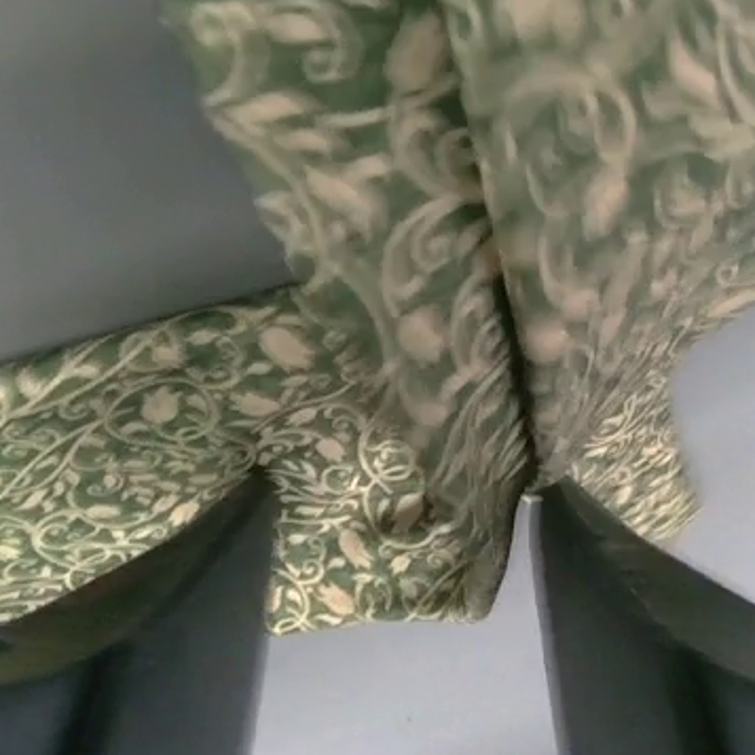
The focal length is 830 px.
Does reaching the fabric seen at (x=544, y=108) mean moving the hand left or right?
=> right
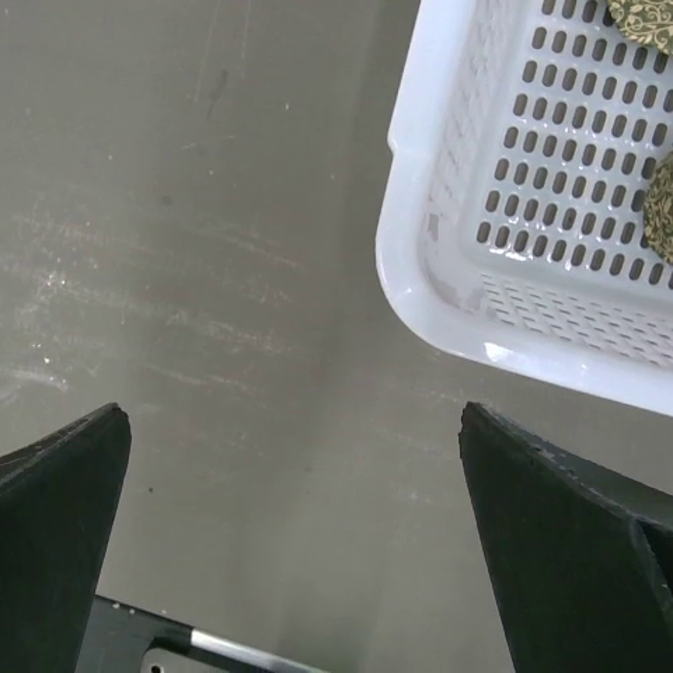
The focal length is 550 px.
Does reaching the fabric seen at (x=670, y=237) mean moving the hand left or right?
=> right
